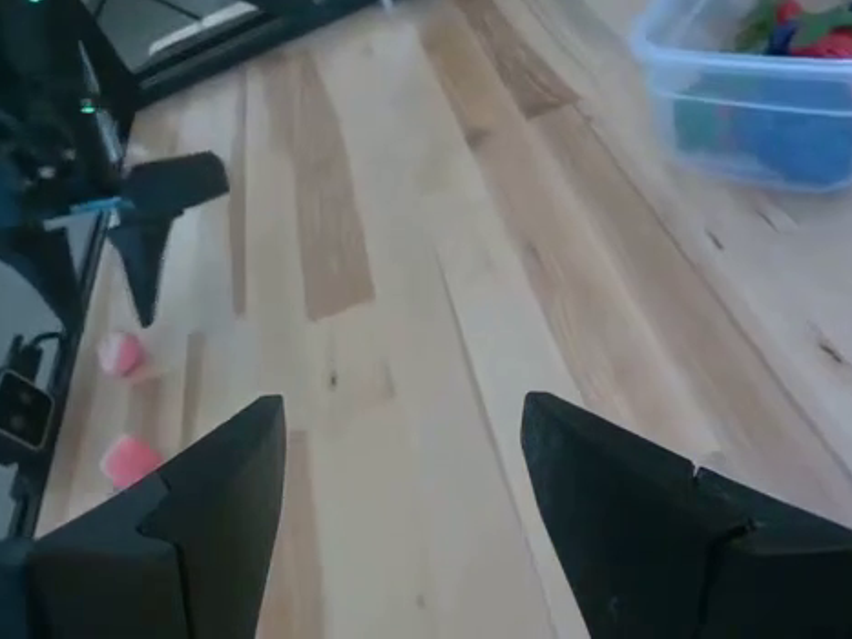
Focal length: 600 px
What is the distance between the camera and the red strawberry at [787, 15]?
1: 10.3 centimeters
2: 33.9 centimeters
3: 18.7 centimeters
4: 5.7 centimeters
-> 2
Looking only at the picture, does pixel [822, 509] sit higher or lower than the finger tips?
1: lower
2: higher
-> 1
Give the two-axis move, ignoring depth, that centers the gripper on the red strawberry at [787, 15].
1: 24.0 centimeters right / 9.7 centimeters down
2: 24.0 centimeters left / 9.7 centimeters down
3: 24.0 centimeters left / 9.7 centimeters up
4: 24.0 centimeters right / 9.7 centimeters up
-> 4
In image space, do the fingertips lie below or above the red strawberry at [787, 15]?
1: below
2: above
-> 1
